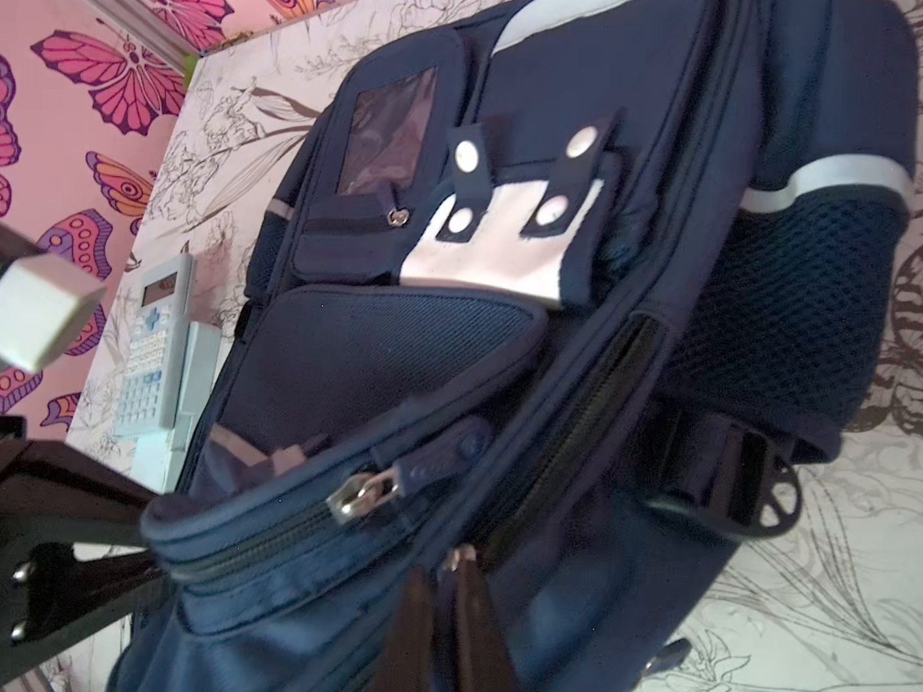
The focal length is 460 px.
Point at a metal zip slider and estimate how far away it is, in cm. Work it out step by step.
Pixel: (448, 455)
Edge pixels: (331, 513), (492, 431)
Size in pixels = √((492 - 331)² + (513 - 431)²) = 181 px
Real size ≈ 4.8 cm
Depth = focal length · real size / size in pixels = 460 · 4.8 / 181 = 12.2 cm
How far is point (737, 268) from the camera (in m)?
0.156
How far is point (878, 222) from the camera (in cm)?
14.0
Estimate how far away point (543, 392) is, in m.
0.133
